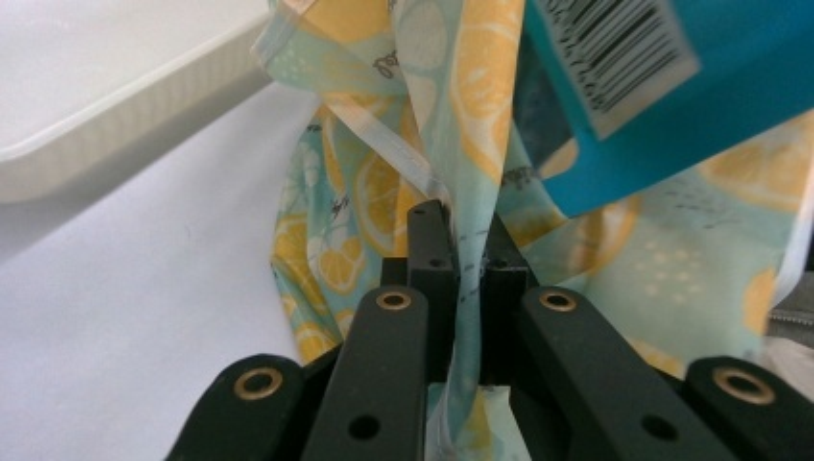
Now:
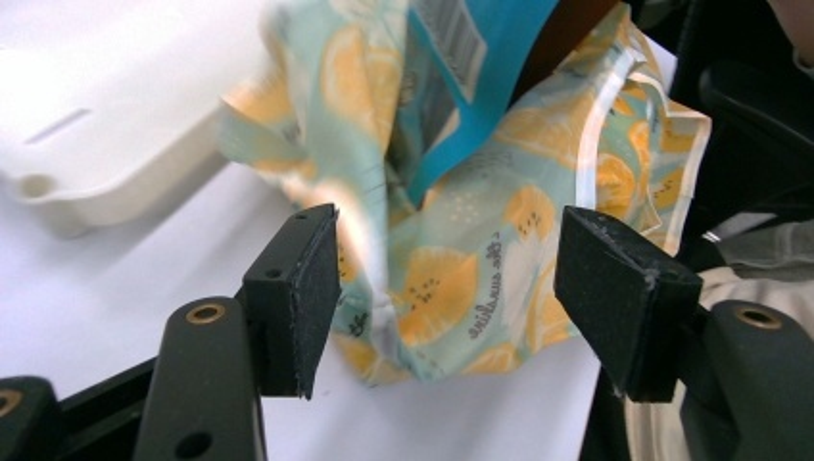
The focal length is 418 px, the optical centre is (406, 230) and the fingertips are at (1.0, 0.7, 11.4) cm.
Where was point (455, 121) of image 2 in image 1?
[571, 157]
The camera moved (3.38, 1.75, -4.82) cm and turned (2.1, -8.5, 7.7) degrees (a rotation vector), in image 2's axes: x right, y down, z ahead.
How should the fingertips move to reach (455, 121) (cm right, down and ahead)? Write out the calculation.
In image 1: (571, 157)
Lens distortion: small
Corrected for the turn = (571, 157) rotated by (-2.1, 8.5, -7.7) degrees = (635, 141)
Shift in x = 635 - 455 = 180 px
Pixels from centre = 635 - 406 = 229 px
Depth = (focal length * move right - pixels from centre * move ahead) / shift = (418 * 3.38 - 229 * (-4.82)) / 180 = (1412.84 - (-1103.78)) / 180 = 2516.62 / 180 = 14.0 cm
Right of the camera = (x - centre x) * depth / focal length = (455 - 406) * 14.0 / 418 = 1.6 cm
Down from the camera = (y - centre y) * depth / focal length = (121 - 230) * 14.0 / 418 = -3.7 cm
From the fingertips = (right, down, depth) - fingertips = (1.6, -3.7, 14.0) - (1.0, 0.7, 11.4) = (0.6, -4.4, 2.6) cm
Between the fingers? no
